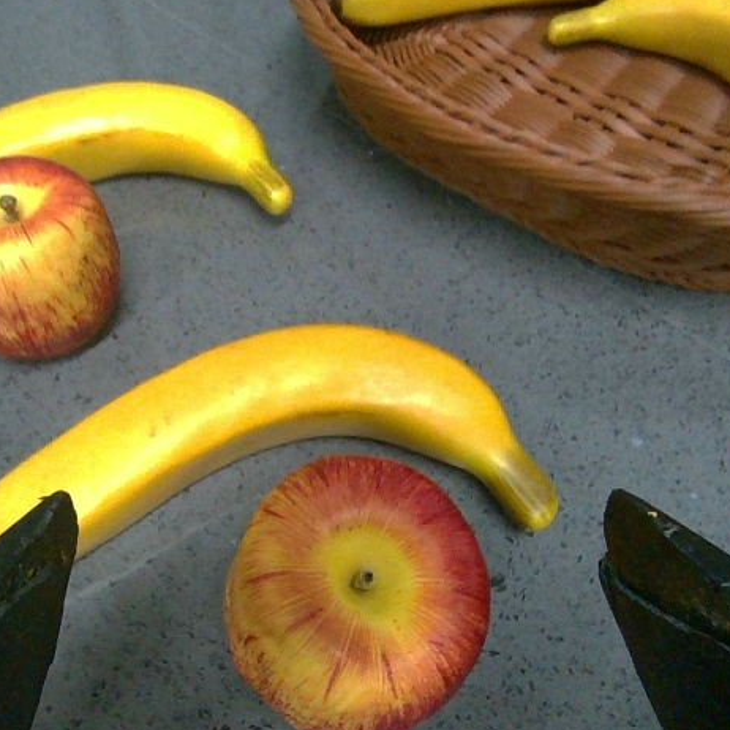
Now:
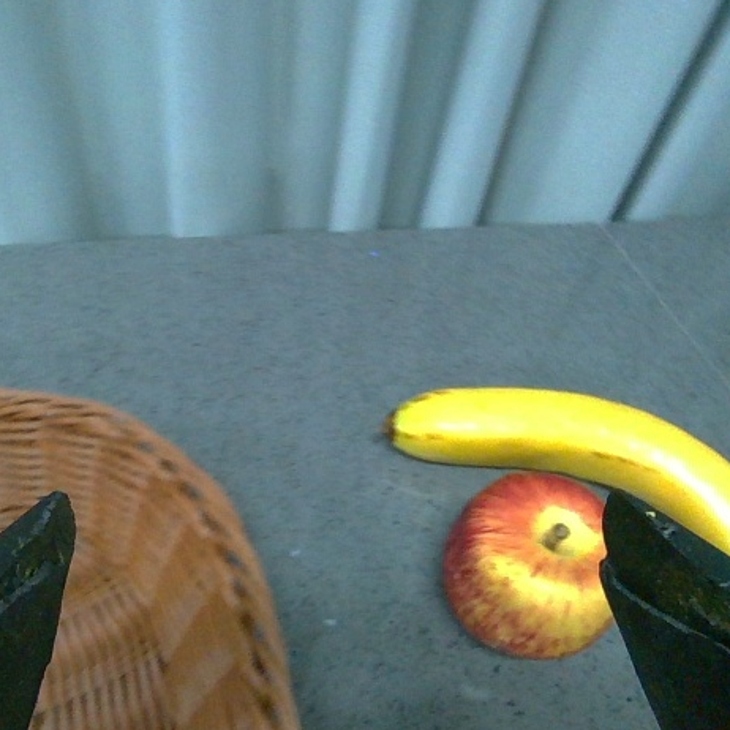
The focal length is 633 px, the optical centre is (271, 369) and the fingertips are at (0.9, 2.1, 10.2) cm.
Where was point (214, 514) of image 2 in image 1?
out of view
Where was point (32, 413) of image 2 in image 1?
out of view
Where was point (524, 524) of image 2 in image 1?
out of view
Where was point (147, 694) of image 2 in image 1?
out of view
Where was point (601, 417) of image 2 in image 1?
[64, 107]
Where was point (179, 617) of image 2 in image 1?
out of view
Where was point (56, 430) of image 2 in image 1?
out of view
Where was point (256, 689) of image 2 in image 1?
out of view
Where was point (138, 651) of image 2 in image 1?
out of view
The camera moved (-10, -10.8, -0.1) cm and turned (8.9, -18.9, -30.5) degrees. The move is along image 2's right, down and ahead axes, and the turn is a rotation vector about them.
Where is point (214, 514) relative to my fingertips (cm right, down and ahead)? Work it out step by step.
In image 1: out of view, so can't triangulate
Depth: about 23.6 cm
Right of the camera = (x - centre x) * depth / focal length = (214 - 271) * 23.6 / 633 = -2.1 cm
Down from the camera = (y - centre y) * depth / focal length = (514 - 369) * 23.6 / 633 = 5.4 cm
Offset = (right, down, depth) - fingertips = (-2.1, 5.4, 23.6) - (0.9, 2.1, 10.2) = (-3.0, 3.3, 13.4) cm
Between the fingers? no
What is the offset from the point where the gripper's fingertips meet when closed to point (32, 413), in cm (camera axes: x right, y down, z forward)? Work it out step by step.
In image 1: out of view, so can't triangulate
Depth: about 26.2 cm
Right of the camera = (x - centre x) * depth / focal length = (32 - 271) * 26.2 / 633 = -9.9 cm
Down from the camera = (y - centre y) * depth / focal length = (413 - 369) * 26.2 / 633 = 1.8 cm
Offset = (right, down, depth) - fingertips = (-9.9, 1.8, 26.2) - (0.9, 2.1, 10.2) = (-10.8, -0.3, 16.0) cm
Between the fingers? no
